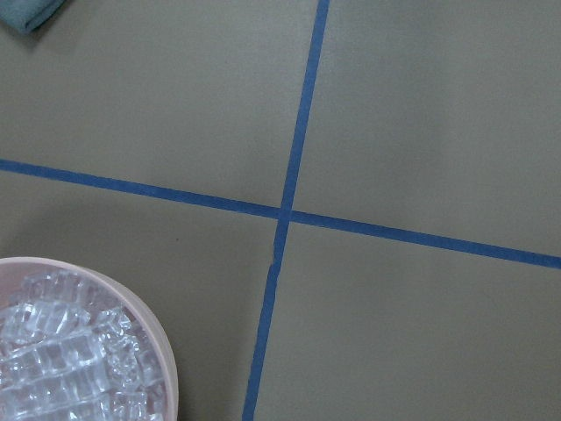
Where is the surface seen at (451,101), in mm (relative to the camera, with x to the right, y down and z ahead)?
(150, -95, 358)

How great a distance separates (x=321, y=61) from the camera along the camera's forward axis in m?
0.364

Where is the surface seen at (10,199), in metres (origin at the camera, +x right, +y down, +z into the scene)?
(-0.246, -0.009, 0.365)

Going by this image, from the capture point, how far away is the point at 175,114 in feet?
1.198

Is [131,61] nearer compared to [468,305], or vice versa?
[468,305]

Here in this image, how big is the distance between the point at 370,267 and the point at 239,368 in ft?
0.469

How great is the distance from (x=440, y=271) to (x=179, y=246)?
0.749ft

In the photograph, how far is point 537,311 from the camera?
34.4 centimetres

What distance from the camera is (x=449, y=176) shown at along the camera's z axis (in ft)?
1.160

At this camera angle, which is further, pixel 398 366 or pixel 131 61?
pixel 131 61

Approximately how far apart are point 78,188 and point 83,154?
0.100 ft

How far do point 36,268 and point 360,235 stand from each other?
25.2cm

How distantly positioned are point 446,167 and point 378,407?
0.702ft

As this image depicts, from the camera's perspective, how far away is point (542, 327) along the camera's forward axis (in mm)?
343

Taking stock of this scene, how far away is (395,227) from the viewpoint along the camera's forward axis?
1.156 feet

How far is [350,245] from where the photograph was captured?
0.353 meters

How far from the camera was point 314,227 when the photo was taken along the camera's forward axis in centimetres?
35.5

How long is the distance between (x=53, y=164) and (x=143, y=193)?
8.8 centimetres

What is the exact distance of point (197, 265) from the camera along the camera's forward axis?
1.168 ft

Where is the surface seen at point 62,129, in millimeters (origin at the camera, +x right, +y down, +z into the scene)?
(-199, -73, 368)
